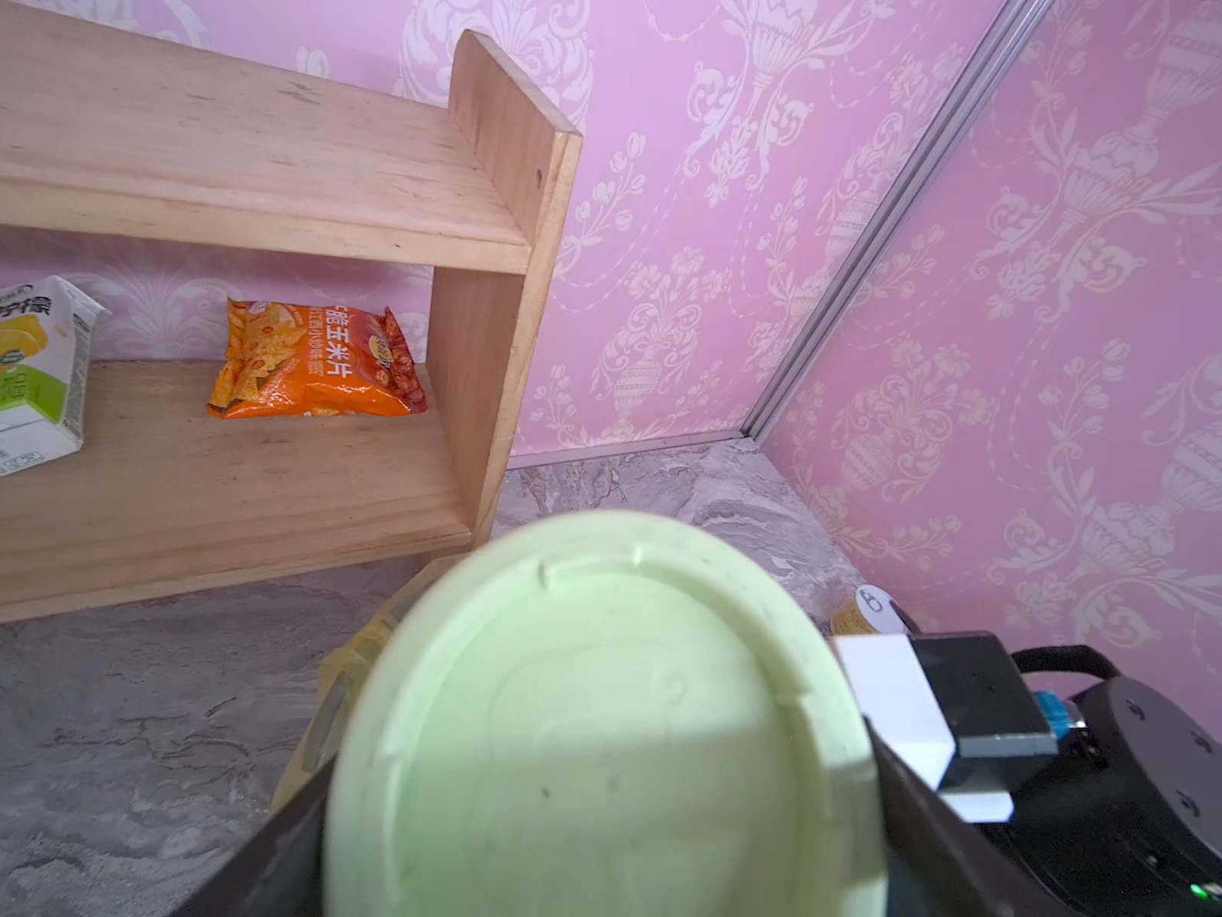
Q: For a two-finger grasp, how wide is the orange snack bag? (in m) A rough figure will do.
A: 0.09 m
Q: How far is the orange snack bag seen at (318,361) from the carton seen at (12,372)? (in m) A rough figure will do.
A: 0.16 m
